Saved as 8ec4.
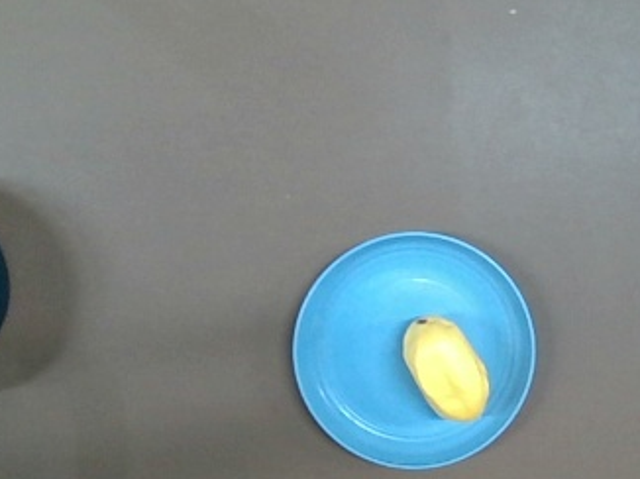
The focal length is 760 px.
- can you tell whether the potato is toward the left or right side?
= right
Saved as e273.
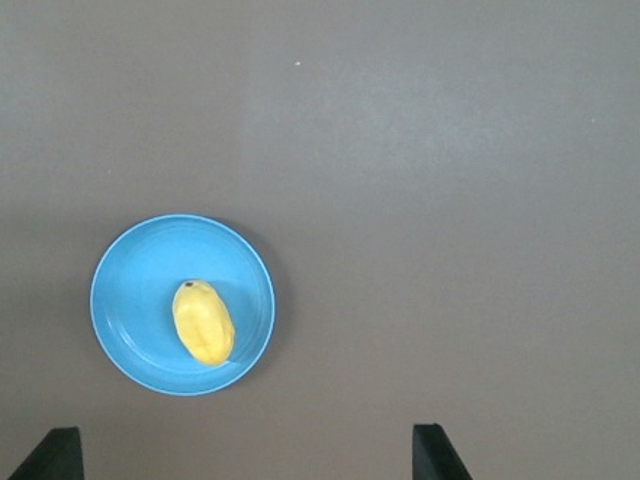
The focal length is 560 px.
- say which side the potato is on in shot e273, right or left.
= left
